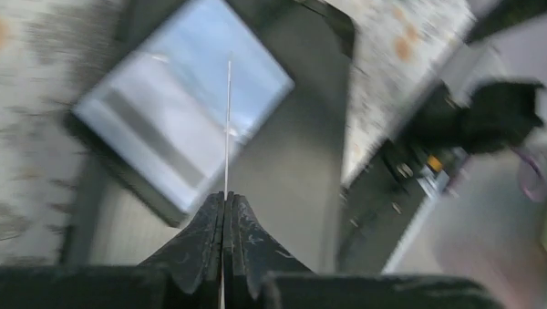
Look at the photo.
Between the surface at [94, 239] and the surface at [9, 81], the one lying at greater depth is the surface at [9, 81].
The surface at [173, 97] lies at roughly 25.7 centimetres from the camera.
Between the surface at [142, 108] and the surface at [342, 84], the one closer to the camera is the surface at [142, 108].
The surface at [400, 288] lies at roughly 3.4 centimetres from the camera.
